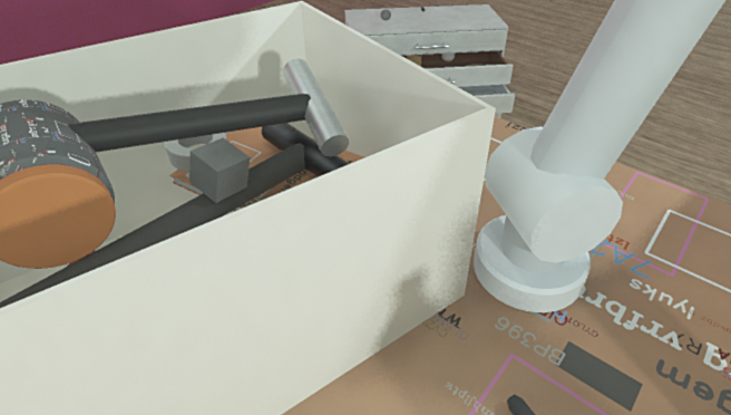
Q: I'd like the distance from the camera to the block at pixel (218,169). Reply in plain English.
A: Roughly 37.9 centimetres.
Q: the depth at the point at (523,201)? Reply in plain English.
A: About 42.2 centimetres from the camera.
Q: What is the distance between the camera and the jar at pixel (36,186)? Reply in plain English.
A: It's roughly 31.6 centimetres from the lens.
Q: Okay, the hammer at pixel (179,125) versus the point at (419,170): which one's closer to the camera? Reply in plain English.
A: The point at (419,170) is nearer.
